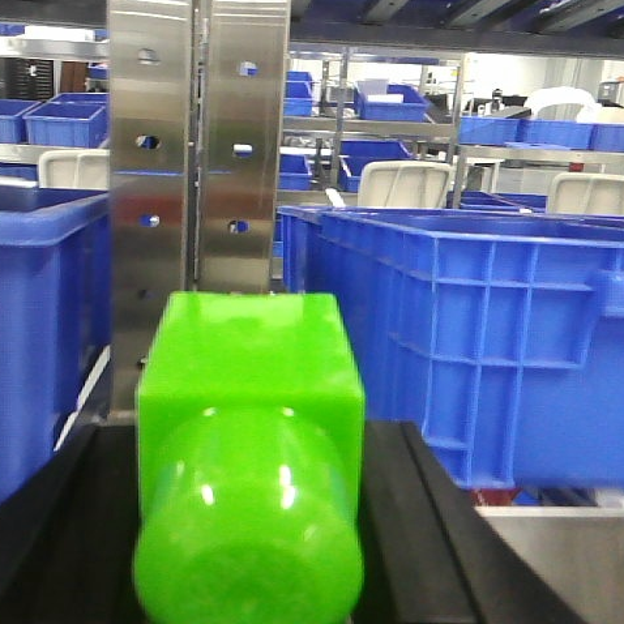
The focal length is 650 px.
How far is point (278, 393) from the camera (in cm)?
8.6
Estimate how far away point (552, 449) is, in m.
0.39
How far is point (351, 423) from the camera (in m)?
0.09
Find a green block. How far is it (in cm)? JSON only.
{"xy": [248, 357], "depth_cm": 9.3}
